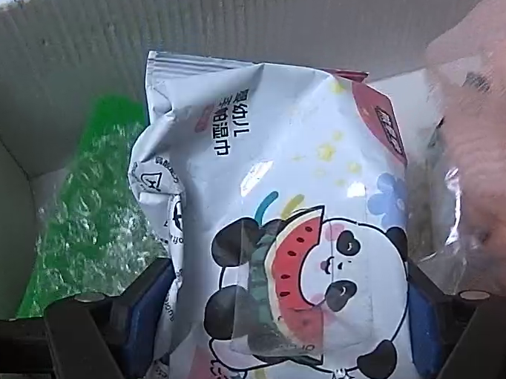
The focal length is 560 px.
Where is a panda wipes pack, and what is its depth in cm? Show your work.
Location: (268, 176)
Edges: (169, 251), (405, 233)
Size in pixels = √((405 - 169)² + (251 - 233)²) = 237 px
Real size ≈ 5.8 cm
Distance from the camera = focal length × real size / size in pixels = 560 × 5.8 / 237 = 13.7 cm
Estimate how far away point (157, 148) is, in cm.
14.4
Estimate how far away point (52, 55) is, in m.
0.196
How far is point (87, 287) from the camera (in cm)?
15.1
